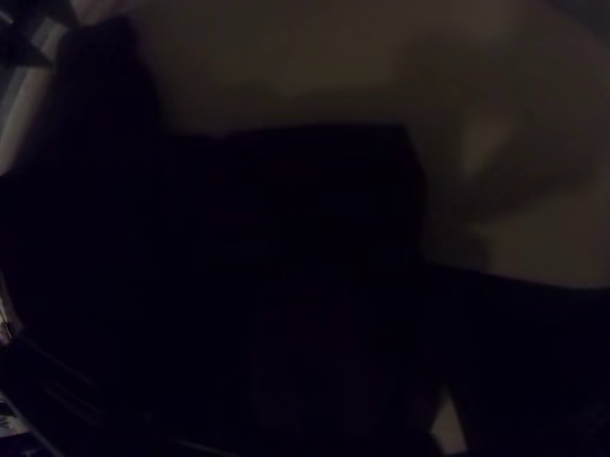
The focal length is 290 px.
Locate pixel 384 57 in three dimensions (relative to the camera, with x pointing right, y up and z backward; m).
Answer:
(0.043, 0.097, -0.141)

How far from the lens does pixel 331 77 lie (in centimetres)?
14.9

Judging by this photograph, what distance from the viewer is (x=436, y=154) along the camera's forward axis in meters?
0.13

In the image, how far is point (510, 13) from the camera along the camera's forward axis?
0.380 feet

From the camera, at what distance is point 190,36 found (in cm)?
18.7

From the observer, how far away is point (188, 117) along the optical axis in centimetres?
17.6

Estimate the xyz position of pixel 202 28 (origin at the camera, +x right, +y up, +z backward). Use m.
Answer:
(-0.090, 0.157, -0.184)

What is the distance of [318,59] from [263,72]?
0.04 m

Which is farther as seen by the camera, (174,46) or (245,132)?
(174,46)

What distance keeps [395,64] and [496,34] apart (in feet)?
0.24

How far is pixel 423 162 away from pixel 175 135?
0.13 m

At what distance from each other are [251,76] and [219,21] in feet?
0.25

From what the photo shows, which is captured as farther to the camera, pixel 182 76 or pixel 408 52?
pixel 182 76

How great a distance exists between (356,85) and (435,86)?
0.04 metres

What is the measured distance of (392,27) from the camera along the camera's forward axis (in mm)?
140

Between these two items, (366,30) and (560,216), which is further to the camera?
(366,30)

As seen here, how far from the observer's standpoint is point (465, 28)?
12.6cm

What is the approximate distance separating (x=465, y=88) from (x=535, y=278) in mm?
110

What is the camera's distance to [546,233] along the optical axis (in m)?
0.11

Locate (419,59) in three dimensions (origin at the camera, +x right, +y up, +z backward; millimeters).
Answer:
(63, 95, -134)

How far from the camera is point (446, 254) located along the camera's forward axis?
127 mm
